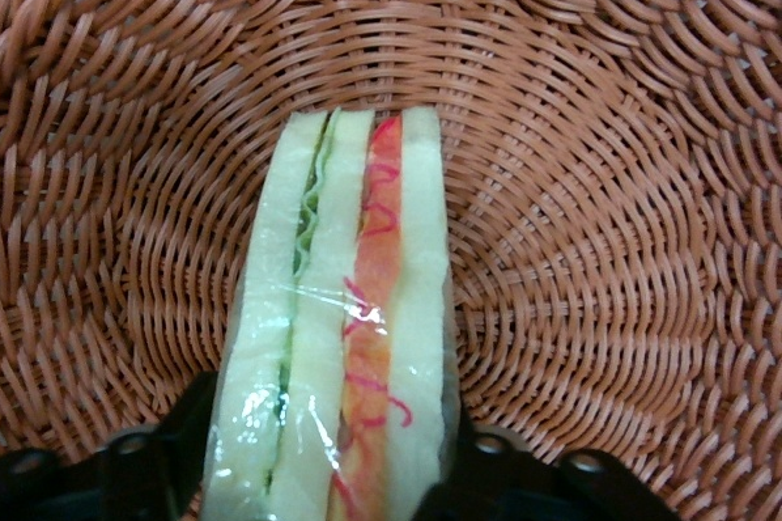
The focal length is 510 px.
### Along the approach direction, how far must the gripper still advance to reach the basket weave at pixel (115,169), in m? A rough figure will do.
0.03 meters

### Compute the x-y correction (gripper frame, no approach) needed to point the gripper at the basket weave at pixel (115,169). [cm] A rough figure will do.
Left 8 centimeters, up 7 centimeters

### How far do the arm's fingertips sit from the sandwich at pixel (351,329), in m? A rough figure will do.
0.06 meters

